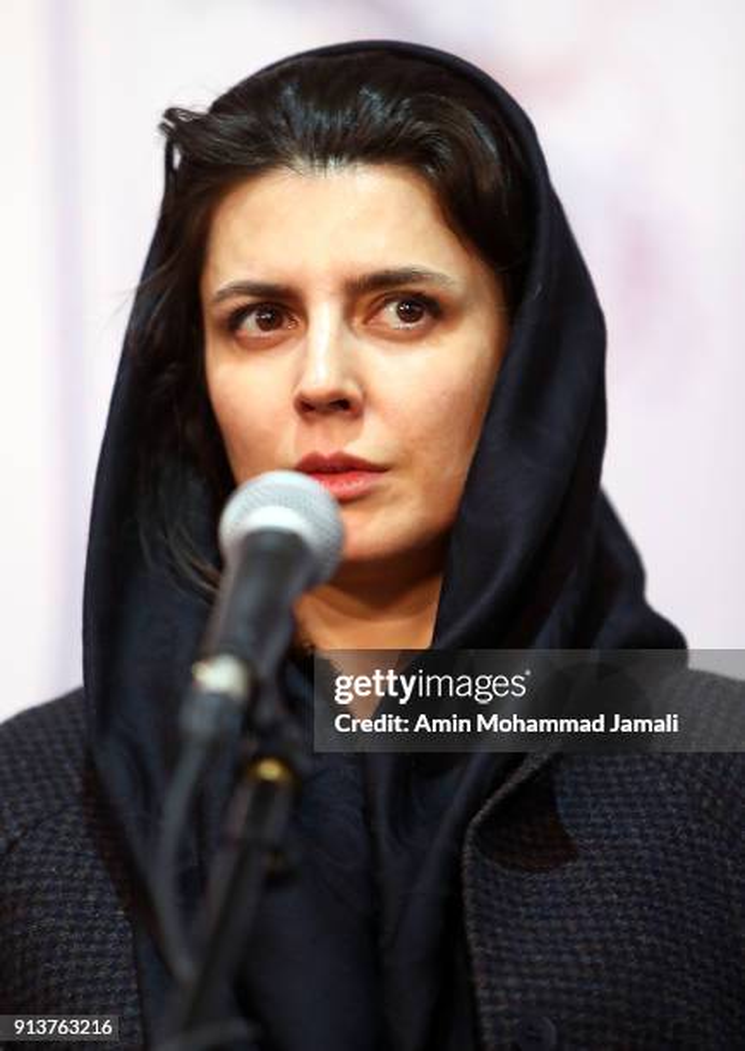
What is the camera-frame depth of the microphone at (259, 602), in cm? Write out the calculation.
Edge pixels: (283, 471), (231, 732)
Physical span across the view: about 9.2 cm
Span in the image = sqrt((283 - 231)^2 + (732 - 471)^2) = 266 px
Focal length: about 5520 px
Depth = focal length * physical span / span in the image = 5520 * 9.2 / 266 = 190.9 cm
